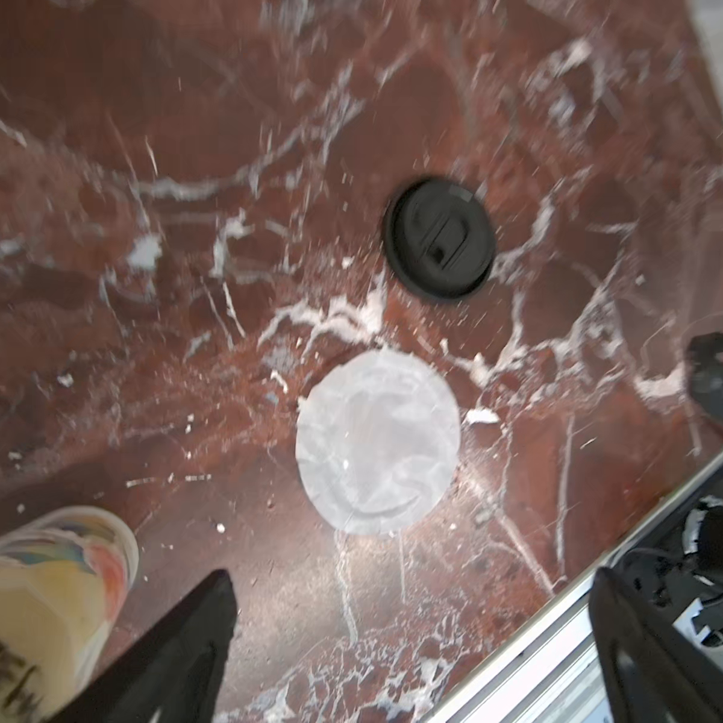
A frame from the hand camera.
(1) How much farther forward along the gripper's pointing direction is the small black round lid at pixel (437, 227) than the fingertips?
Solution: Approx. 23.2 centimeters
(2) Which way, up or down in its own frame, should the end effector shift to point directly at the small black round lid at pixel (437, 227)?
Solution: Up
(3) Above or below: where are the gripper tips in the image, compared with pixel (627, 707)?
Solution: Above
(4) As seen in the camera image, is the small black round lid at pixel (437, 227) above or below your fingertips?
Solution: Above
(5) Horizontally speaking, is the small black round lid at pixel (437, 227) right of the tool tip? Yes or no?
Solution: Yes
